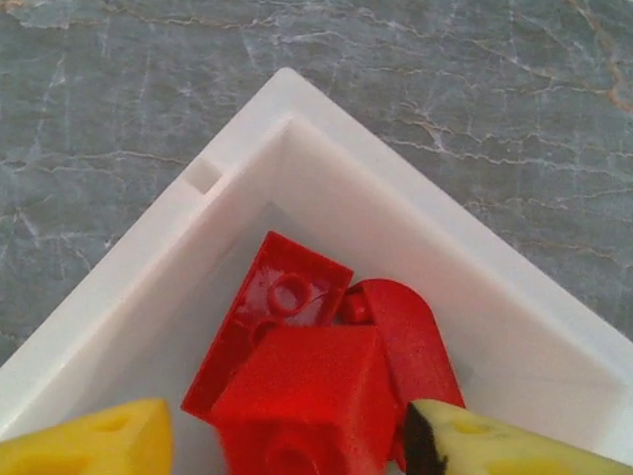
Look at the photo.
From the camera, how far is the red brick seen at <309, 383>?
0.117 m.
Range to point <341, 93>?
0.213 m.
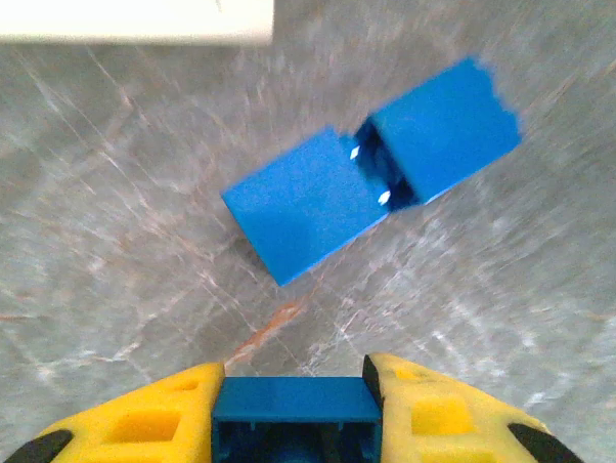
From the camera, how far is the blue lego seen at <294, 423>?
0.080 m.
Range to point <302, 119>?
0.149 m.
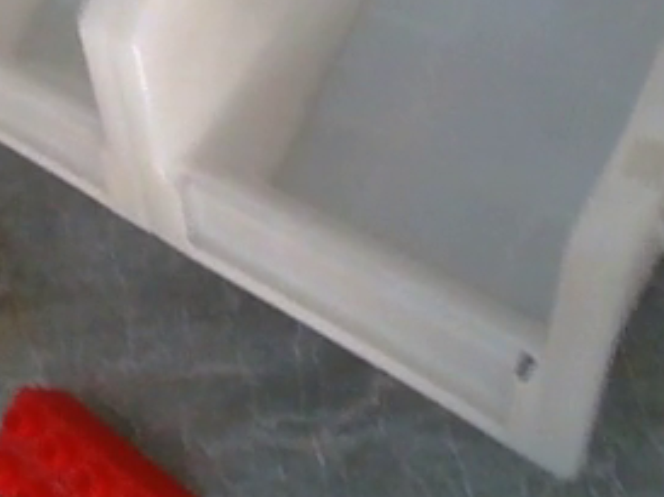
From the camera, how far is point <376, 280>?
0.207 m.
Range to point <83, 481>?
0.258 m.
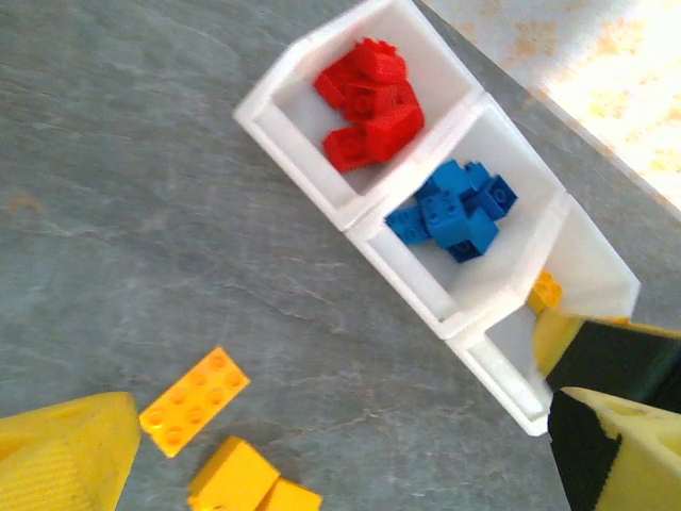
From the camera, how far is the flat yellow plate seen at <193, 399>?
0.259 m.
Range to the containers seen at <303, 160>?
0.310 m.
